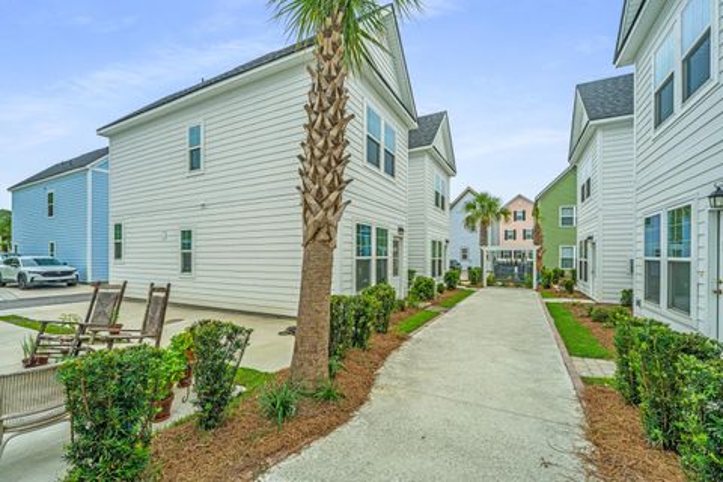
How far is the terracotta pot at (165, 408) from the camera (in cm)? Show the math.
Edges: (170, 391), (162, 421)
Actual size: about 33.2 cm
Size in pixels = sqrt((170 - 162)^2 + (421 - 391)^2) = 31 px
Focal length: about 330 px
Distance from the camera = focal length * actual size / size in pixels = 330 * 33.2 / 31 = 353.4 cm
